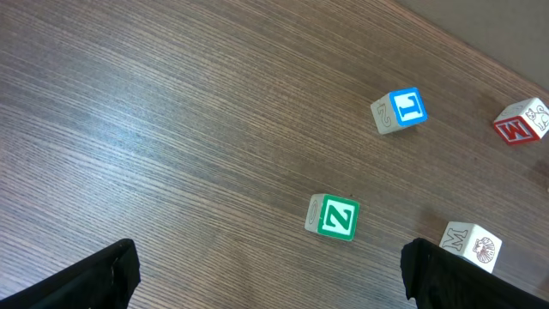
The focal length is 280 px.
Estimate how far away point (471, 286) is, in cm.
6.7
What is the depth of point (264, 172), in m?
0.24
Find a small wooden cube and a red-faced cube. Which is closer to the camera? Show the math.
Small wooden cube: at (467, 240), depth ≈ 23.0 cm
Red-faced cube: at (521, 124), depth ≈ 26.5 cm
Comparison: 23.0 < 26.5
Answer: small wooden cube
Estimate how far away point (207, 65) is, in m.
0.25
